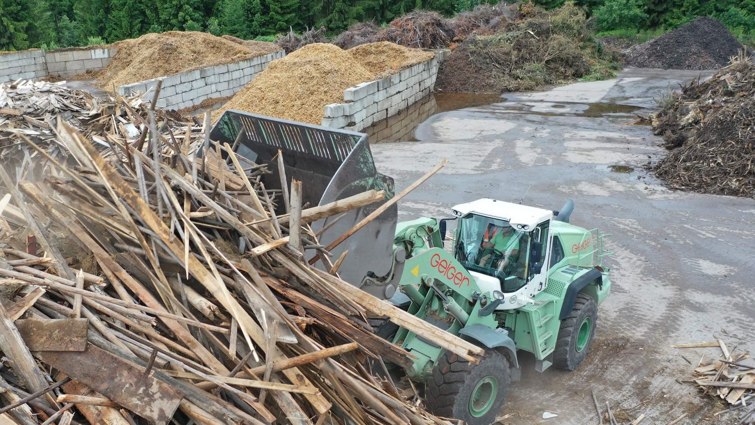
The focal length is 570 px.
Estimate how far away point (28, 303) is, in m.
2.96
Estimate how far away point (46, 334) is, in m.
2.87
